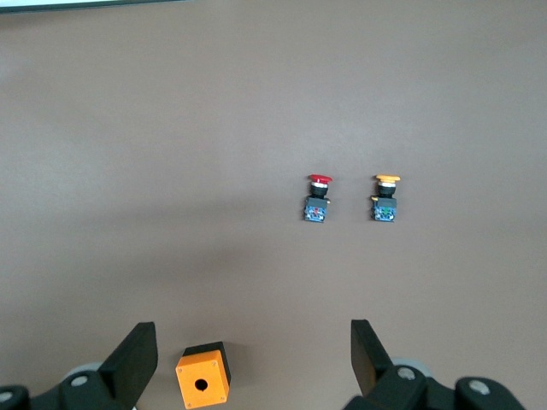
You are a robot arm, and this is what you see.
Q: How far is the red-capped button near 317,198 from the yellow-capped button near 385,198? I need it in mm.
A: about 113 mm
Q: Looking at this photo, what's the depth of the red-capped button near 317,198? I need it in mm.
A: about 554 mm
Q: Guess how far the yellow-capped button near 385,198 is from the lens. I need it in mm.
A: about 552 mm
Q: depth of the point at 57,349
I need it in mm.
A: about 611 mm
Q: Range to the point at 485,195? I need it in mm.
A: about 578 mm
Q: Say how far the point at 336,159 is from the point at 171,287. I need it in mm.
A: about 373 mm
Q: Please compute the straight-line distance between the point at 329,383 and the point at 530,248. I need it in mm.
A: about 441 mm
